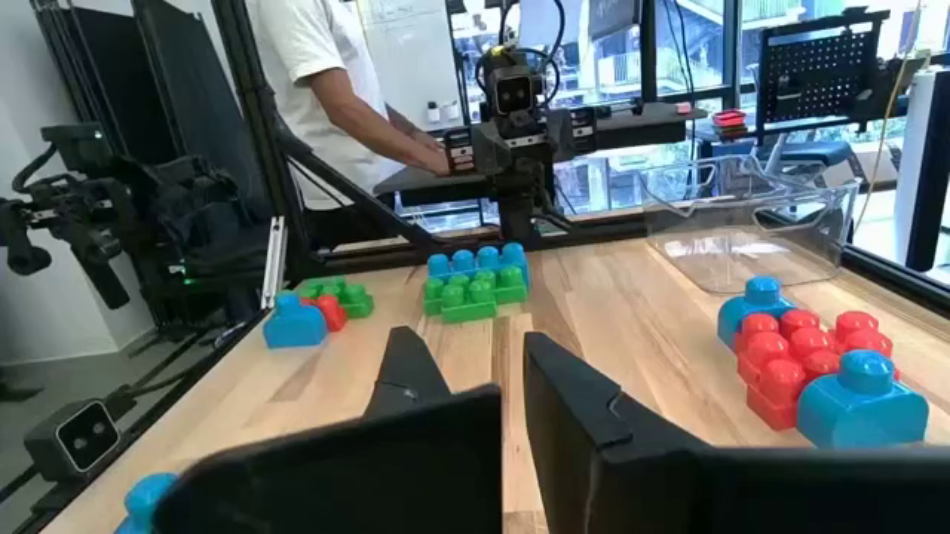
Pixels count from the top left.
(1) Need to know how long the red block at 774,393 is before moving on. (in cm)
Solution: 4.5 cm.
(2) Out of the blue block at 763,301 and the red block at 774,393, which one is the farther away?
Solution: The blue block.
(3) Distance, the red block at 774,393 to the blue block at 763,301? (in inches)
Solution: 4.5 in.
